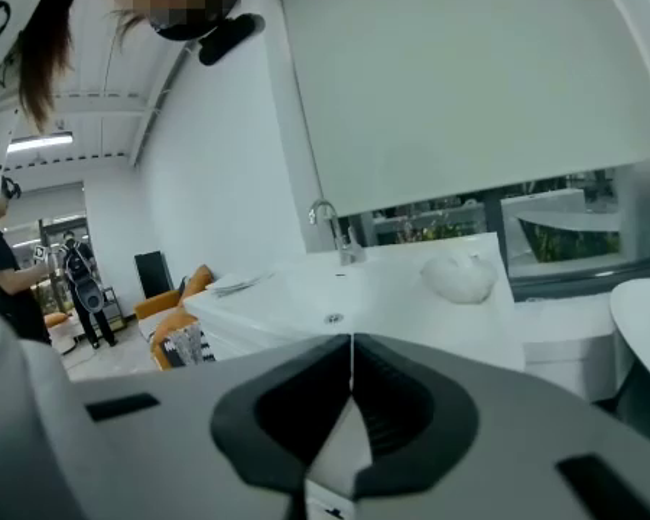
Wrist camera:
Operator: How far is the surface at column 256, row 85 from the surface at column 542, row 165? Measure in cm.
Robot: 133.1 centimeters.
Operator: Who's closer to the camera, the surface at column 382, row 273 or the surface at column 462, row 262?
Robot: The surface at column 462, row 262.
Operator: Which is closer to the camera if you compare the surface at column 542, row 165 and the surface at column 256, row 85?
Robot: The surface at column 542, row 165.
